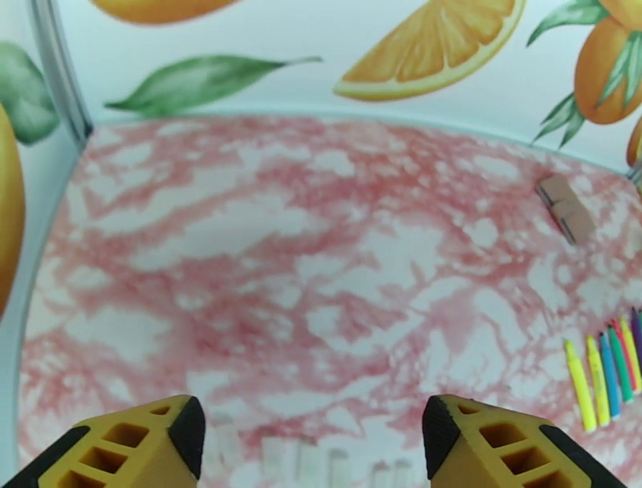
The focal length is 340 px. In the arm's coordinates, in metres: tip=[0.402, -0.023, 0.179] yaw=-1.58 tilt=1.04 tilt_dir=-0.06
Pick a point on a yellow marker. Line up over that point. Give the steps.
Yellow marker: at (576, 368)
Where the gripper would land: (296, 430)
Offset right in the image ≈ 0.308 m
Offset up in the image ≈ 0.023 m
Image right, in the arm's axes = (cos(yaw), sin(yaw)) = (cos(-1.58), sin(-1.58)) = (-0.009, -1.000)
Image up, in the arm's axes = (-sin(yaw), cos(yaw)) = (1.000, -0.009)
Move = offset right * image right + offset up * image up = 0.308 * (-0.009, -1.000) + 0.023 * (1.000, -0.009) = (0.020, -0.308) m
Goal = tip + move = (0.402, -0.023) + (0.020, -0.308) = (0.422, -0.331) m
Distance to move = sqrt(0.020^2 + (-0.308)^2) = 0.309 m
Lined up already (within 0.02 m)? 0.309 >= 0.02, so no
